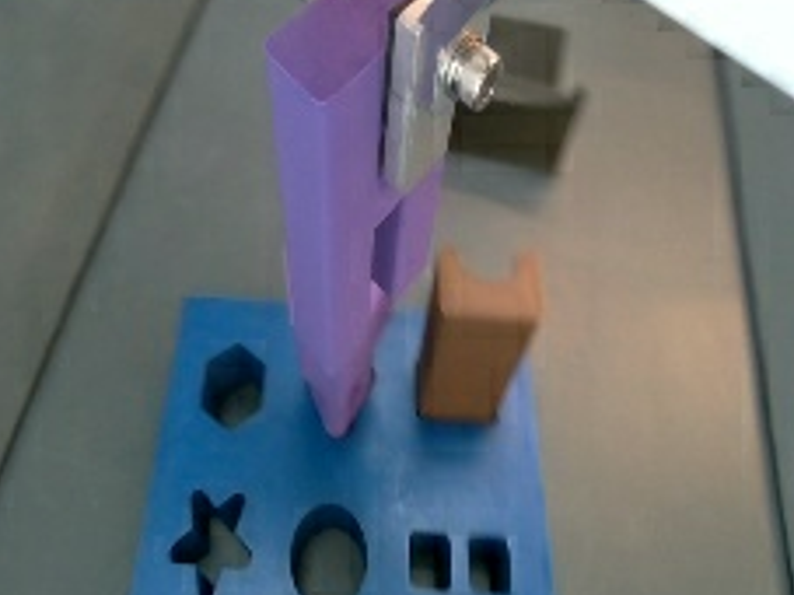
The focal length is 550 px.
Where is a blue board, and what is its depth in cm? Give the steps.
Position in the image: (449, 502)
Edges: (152, 486), (540, 486)
Size in the image = 540 − 152 = 388 px
Physical size ≈ 22.6 cm
Distance from the camera = focal length × physical size / size in the image = 550 × 22.6 / 388 = 32.0 cm
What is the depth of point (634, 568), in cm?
34.2
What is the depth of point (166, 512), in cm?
31.3
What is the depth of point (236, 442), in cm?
33.0
